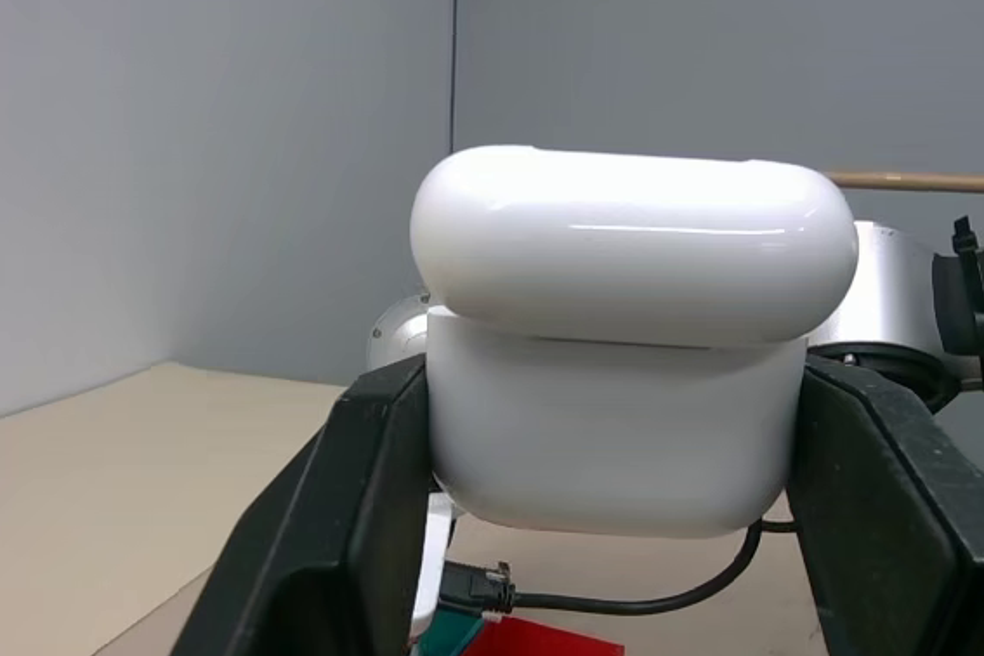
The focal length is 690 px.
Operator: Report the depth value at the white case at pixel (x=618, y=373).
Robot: Approximately 8.5cm.
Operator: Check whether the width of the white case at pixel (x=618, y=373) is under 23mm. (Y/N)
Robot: N.
